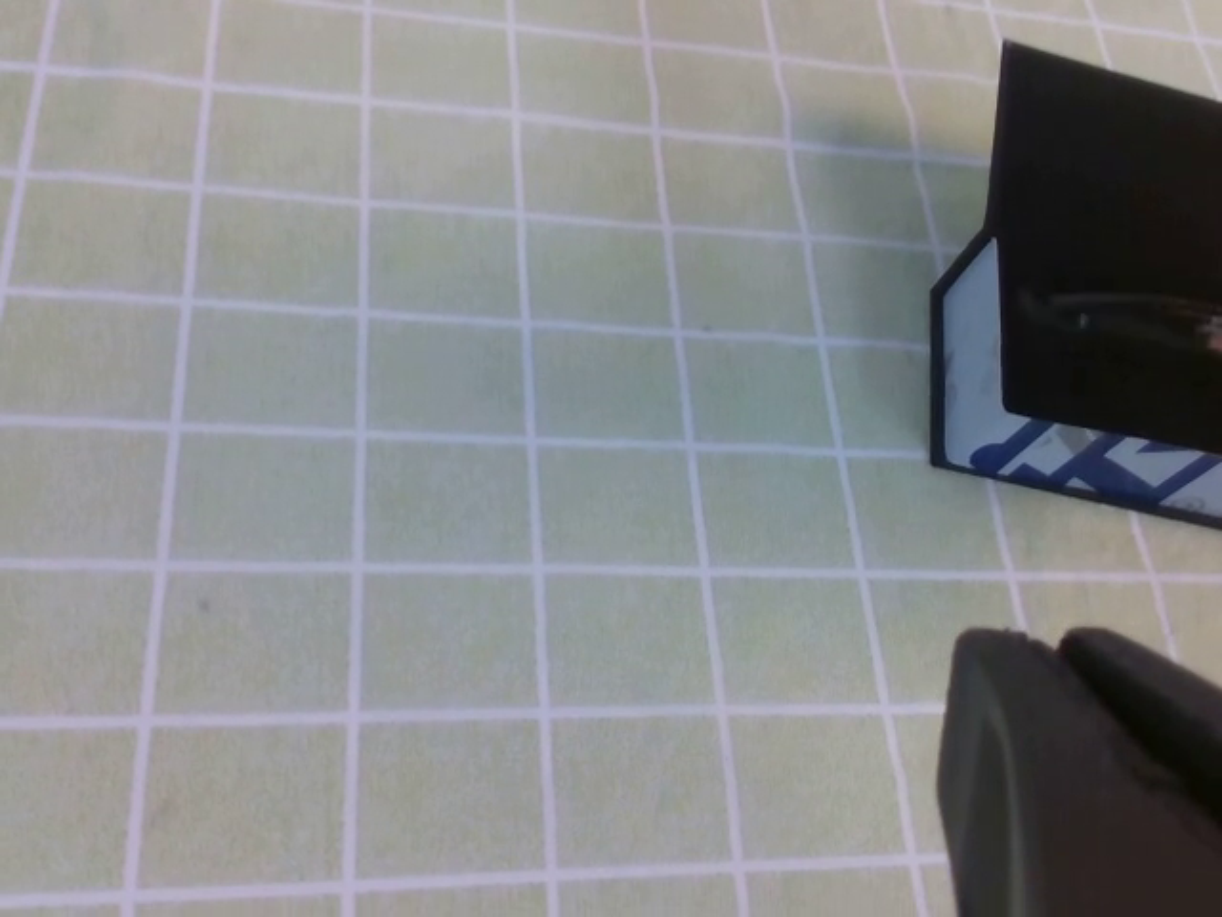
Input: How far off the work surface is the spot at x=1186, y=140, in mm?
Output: 49 millimetres
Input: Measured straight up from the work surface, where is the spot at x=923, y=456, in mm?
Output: 0 millimetres
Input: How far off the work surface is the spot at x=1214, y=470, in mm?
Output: 31 millimetres
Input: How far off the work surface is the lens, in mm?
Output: 298 millimetres
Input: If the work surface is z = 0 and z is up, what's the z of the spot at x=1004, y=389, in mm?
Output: 37 millimetres
